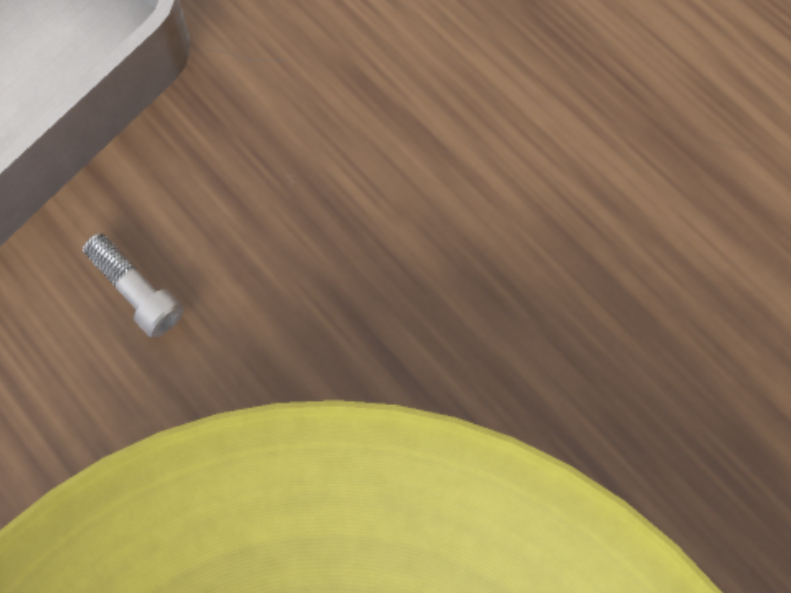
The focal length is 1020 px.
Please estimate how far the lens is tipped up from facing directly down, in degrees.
20
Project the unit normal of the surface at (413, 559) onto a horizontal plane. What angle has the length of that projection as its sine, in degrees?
39
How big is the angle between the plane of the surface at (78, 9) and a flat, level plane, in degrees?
0
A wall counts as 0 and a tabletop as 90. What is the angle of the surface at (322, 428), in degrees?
29
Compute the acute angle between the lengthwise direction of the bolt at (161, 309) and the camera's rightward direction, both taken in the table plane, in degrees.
45
